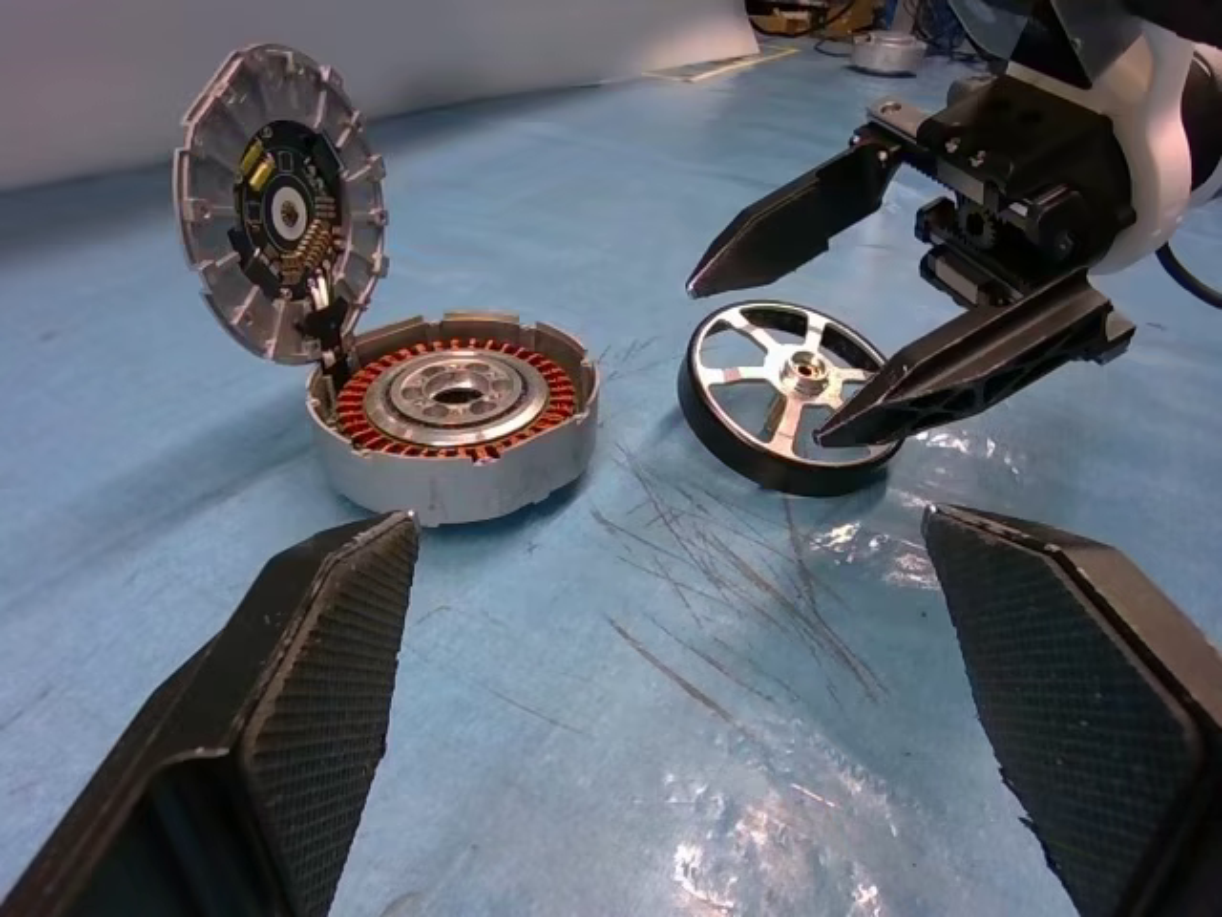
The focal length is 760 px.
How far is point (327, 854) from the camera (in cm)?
7.3
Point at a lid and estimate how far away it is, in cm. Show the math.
Location: (277, 172)
Endpoints: (267, 44), (293, 362)
Size in the image = sqrt((293 - 267)**2 + (362 - 44)**2) = 319 px
Physical size ~ 8.6 cm
Depth = focal length * physical size / size in the image = 760 * 8.6 / 319 = 20.5 cm
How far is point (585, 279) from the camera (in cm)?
39.3
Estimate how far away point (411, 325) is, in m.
0.27
